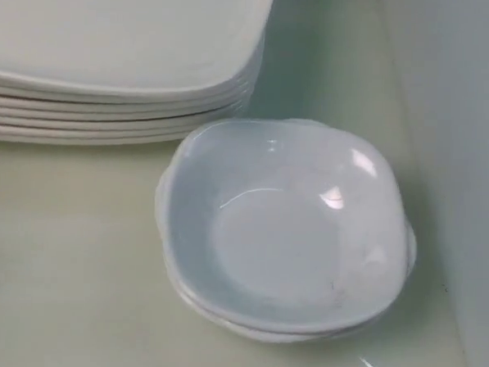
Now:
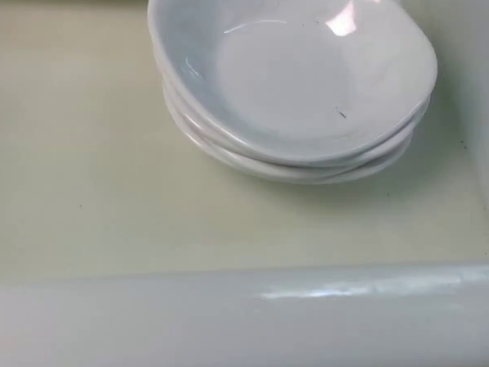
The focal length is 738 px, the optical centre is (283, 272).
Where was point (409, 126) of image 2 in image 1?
[398, 299]
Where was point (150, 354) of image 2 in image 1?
out of view
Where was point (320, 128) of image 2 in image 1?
[313, 294]
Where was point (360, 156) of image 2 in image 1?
[351, 329]
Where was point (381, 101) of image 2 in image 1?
[371, 269]
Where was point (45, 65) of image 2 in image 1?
[51, 224]
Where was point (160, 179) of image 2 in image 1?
[159, 340]
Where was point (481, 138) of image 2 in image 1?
[465, 296]
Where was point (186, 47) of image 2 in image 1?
[187, 218]
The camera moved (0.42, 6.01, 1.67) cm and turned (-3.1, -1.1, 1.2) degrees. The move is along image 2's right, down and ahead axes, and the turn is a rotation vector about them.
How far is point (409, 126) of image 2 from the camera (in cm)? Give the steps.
Match in image 1: (398, 299)
Lens distortion: small
With the camera's turn undone = (398, 299) rotated by (3.1, 1.1, -1.2) degrees = (413, 257)
Parallax in y = 257 - 126 = 131 px
Pixels from centre = 257 - 272 = -15 px
Depth = (focal length · move down - pixels from centre · move ahead) / parallax = (738 · 6.01 - (-15) · 1.67) / 131 = (4435.38 - (-25.05)) / 131 = 4460.43 / 131 = 34.0 cm
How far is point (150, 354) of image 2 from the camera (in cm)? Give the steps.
Match in image 1: out of view, so can't triangulate
Depth ≈ 17.8 cm
